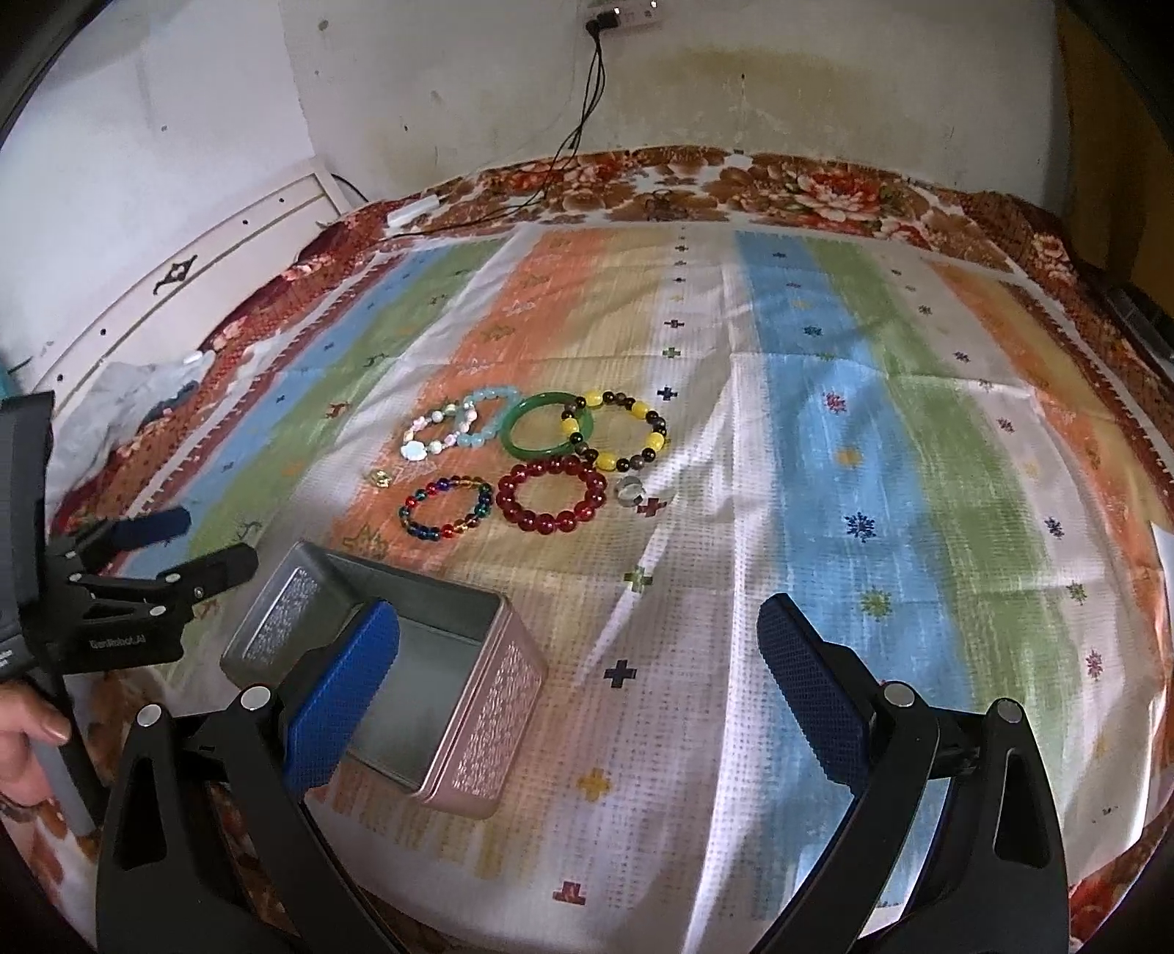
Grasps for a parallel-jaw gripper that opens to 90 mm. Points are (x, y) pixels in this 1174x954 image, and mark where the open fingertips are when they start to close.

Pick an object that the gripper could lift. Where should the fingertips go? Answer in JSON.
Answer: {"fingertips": [[551, 416], [595, 422]]}

